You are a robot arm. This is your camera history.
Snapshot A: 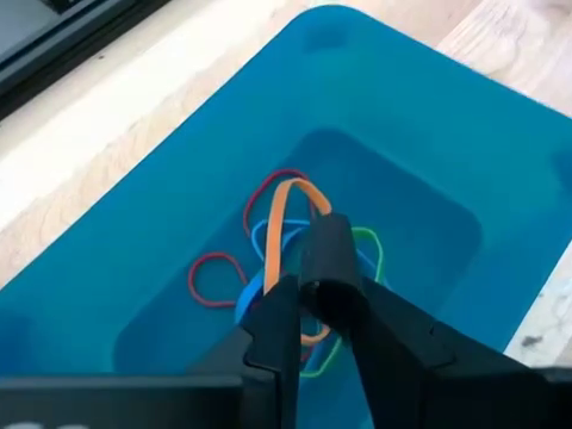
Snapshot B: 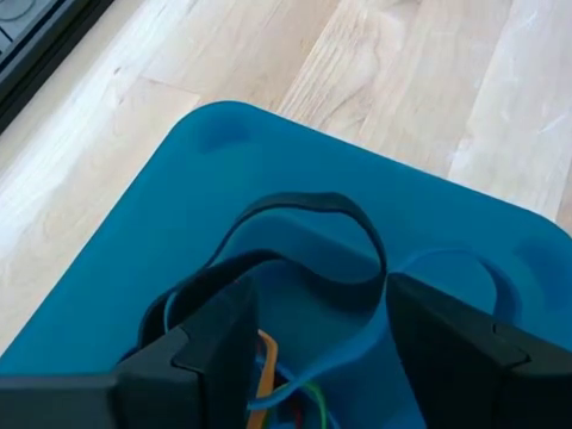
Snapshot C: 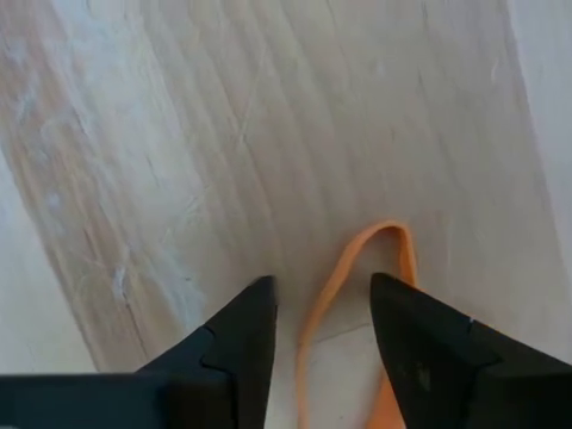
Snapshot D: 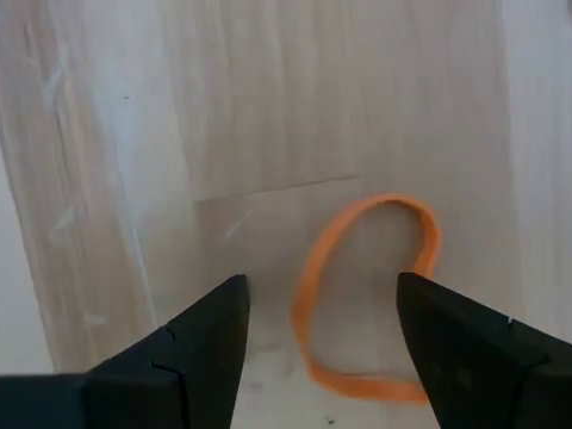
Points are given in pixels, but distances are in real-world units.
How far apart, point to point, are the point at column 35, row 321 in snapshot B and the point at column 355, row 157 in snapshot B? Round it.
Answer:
7 inches
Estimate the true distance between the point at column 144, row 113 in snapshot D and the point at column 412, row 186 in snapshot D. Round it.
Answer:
3 inches
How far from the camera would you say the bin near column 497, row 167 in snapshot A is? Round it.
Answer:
6 inches
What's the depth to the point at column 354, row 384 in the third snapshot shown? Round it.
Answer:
4 inches
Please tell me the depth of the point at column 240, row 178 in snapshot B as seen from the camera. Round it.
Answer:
7 inches
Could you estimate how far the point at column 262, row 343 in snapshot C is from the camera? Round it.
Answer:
3 inches
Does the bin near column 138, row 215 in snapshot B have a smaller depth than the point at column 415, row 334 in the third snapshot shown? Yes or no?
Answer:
no
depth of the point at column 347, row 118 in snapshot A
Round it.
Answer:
8 inches
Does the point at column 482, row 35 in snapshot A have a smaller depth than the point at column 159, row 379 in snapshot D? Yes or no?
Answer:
no
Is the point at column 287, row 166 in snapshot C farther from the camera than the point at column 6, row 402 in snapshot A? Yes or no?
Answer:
yes
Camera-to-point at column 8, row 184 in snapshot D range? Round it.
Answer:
4 inches
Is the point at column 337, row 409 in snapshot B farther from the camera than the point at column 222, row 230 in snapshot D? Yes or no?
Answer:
yes
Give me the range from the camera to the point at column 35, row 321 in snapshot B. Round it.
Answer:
7 inches
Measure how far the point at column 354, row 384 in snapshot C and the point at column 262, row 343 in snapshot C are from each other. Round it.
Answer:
2 inches
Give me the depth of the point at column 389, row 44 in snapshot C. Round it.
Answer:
4 inches
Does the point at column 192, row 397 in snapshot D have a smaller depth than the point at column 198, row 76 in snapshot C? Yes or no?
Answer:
yes
